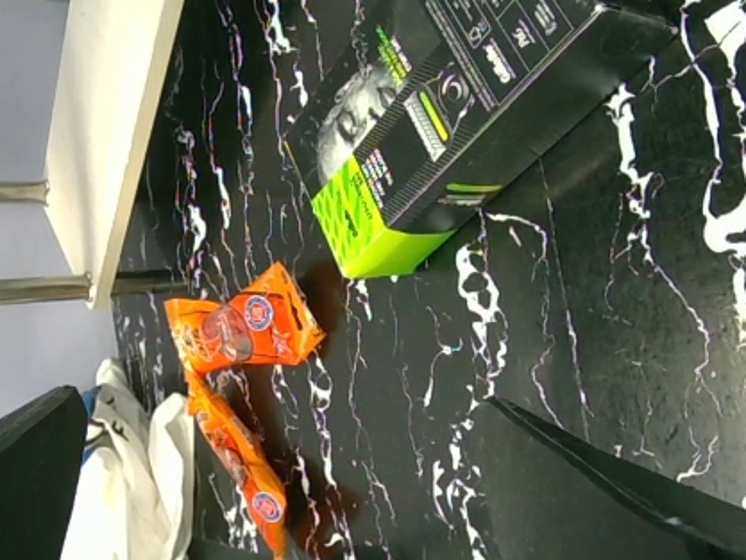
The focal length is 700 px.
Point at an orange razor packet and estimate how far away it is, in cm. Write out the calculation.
Position in the image: (235, 448)
Edges: (195, 375), (287, 545)
Span in pixels = sqrt((287 - 195)^2 + (545 - 375)^2) = 193 px
Actual span ≈ 15.8 cm
Depth = focal length * actual span / span in pixels = 700 * 15.8 / 193 = 57.3 cm
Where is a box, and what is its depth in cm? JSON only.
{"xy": [514, 18], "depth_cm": 27.8}
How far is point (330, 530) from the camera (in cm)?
50.7
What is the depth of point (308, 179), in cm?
40.0
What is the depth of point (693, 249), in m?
0.28
